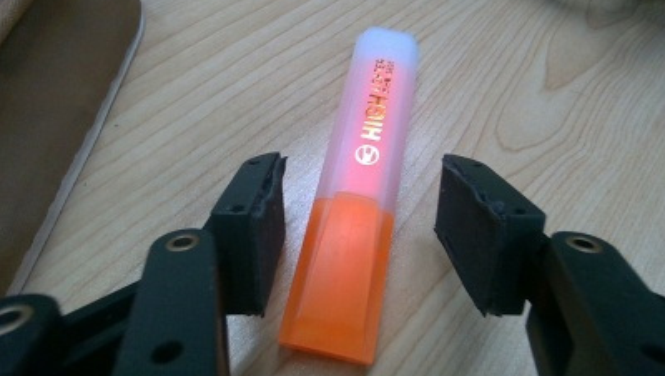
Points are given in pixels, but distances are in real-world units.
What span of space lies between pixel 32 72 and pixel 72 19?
0.085ft

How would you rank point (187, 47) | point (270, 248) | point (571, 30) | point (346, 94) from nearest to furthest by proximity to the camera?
point (270, 248)
point (346, 94)
point (187, 47)
point (571, 30)

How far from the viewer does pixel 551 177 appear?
12.9 centimetres

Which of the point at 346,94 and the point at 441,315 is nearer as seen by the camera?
the point at 441,315

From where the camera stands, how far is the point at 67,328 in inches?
2.41

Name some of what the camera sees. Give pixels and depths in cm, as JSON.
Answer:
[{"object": "highlighter", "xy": [364, 155], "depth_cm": 11.1}]

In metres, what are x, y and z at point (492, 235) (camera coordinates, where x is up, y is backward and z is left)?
(-0.010, -0.074, -0.033)

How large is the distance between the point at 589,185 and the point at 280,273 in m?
0.11

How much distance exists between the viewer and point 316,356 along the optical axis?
3.74 inches

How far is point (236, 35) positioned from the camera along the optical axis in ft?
0.51

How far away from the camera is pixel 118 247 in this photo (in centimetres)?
10.7

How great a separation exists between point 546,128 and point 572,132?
1.1 centimetres

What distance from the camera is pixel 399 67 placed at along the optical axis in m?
0.13

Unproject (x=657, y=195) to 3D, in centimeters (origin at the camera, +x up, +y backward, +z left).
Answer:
(-0.3, -12.8, -11.8)

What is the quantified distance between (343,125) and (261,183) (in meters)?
0.04

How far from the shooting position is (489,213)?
0.07 meters

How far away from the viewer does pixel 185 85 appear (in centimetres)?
13.9
